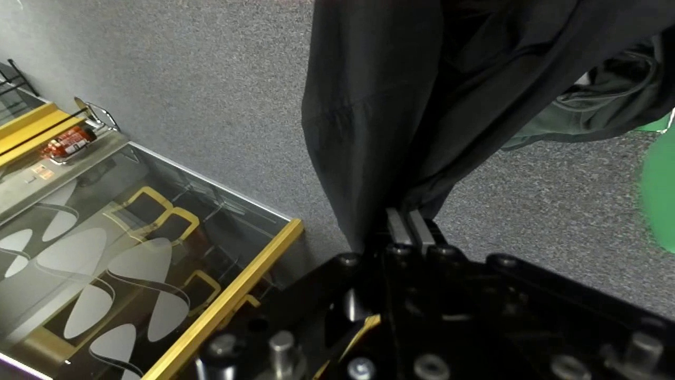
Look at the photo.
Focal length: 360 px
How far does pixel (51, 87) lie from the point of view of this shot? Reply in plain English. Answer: In camera coordinates, pixel (51, 87) has a depth of 462 centimeters.
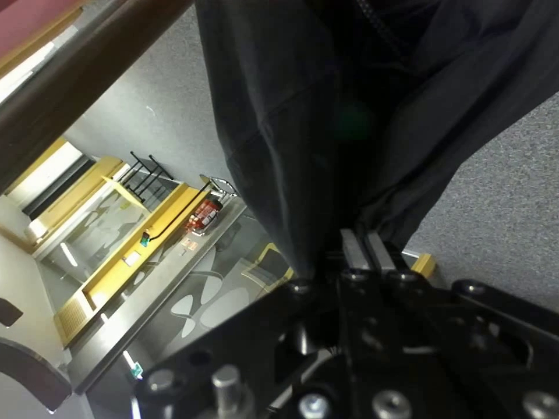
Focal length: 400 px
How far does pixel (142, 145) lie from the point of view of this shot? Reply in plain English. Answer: In camera coordinates, pixel (142, 145) has a depth of 637 centimeters.
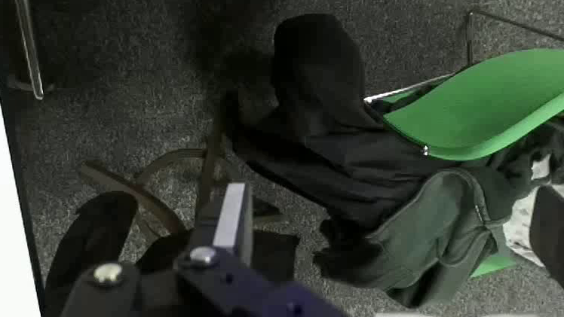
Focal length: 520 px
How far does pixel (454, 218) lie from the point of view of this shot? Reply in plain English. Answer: In camera coordinates, pixel (454, 218) has a depth of 87 centimeters.
